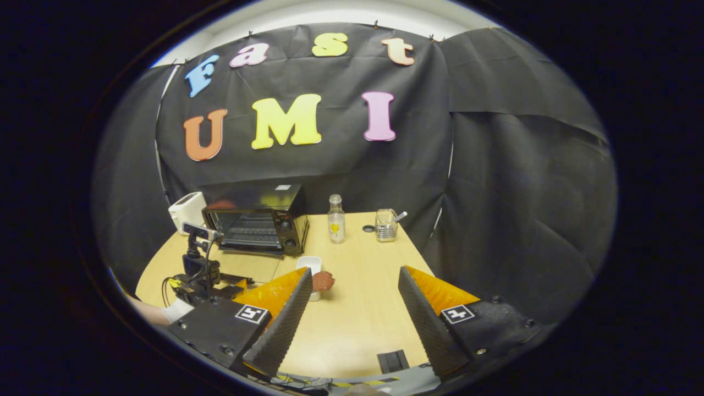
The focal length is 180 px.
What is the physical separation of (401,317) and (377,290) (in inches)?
4.38

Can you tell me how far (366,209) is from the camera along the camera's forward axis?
3.188 feet

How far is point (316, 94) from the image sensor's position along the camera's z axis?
0.708 m

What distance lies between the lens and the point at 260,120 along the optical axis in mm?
704

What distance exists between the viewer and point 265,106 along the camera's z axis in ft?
2.233

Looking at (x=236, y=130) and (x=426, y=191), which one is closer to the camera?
(x=236, y=130)

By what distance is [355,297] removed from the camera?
0.388 m

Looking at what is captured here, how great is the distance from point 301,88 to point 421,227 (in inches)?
45.14

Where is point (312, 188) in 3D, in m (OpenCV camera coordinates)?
(-0.201, -0.082, 0.885)

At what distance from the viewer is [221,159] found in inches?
28.97

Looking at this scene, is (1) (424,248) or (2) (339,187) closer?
(2) (339,187)

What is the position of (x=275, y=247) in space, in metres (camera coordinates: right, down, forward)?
(-0.249, 0.165, 0.524)

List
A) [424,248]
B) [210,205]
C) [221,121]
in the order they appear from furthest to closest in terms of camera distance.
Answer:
[424,248] → [221,121] → [210,205]

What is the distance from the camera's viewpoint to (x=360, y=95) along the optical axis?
0.729 metres

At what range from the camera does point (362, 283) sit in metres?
0.436

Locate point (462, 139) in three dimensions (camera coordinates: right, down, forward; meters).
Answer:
(0.572, -0.370, 0.729)

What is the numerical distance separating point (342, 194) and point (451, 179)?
0.625 metres

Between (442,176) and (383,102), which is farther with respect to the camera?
(442,176)

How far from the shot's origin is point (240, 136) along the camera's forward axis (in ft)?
2.344

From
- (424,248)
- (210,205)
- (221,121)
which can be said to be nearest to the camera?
(210,205)

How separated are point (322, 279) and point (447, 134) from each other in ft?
3.213

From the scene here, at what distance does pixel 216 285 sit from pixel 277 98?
3.043ft

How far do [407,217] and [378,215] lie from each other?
1.414 feet
